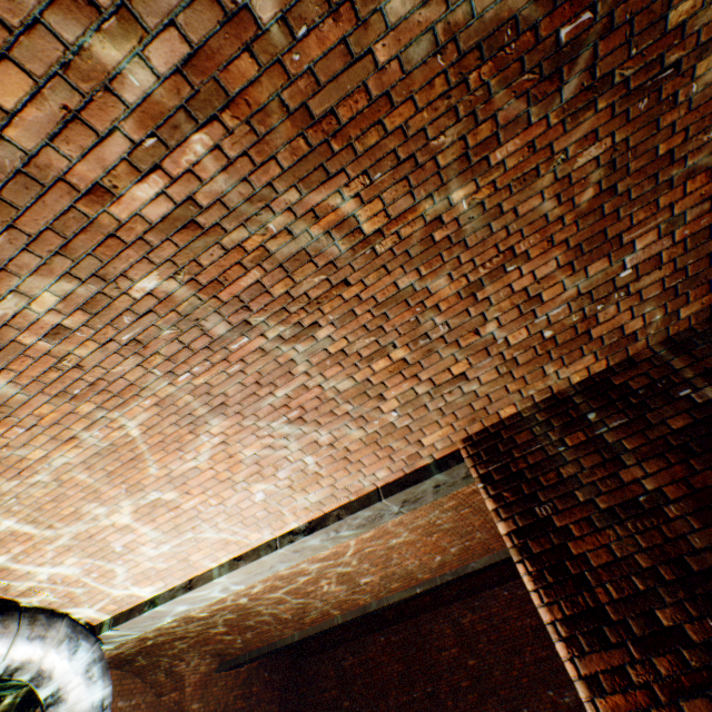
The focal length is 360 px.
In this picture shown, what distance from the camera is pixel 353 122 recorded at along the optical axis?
5.01ft

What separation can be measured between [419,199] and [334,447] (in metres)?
2.09

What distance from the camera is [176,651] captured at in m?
7.64

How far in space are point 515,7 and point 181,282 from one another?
6.14ft

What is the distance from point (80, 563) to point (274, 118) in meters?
4.50

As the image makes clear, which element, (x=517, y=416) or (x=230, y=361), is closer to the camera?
(x=230, y=361)

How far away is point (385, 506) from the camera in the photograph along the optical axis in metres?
3.49

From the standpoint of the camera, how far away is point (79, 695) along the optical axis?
3.82 metres

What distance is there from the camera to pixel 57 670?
3.79m

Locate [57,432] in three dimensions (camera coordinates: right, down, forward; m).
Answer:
(-2.03, 0.52, 2.42)

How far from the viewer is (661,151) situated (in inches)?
77.0

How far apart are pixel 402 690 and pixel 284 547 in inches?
420

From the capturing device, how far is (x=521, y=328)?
258 cm

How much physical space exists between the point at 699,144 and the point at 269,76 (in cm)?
231

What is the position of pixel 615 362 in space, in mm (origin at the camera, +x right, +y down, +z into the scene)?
(2102, 50, 2881)

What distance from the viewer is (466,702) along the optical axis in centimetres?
967

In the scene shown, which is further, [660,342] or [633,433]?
[660,342]

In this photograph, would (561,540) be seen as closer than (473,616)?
Yes

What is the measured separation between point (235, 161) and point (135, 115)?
37 cm

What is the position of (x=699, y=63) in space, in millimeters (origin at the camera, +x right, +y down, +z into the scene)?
(1633, -1389, 1693)

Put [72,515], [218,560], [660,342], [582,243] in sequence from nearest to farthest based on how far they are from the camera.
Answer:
[582,243]
[660,342]
[72,515]
[218,560]

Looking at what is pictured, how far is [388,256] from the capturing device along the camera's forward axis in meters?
2.04

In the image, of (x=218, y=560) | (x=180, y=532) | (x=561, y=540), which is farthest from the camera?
(x=218, y=560)
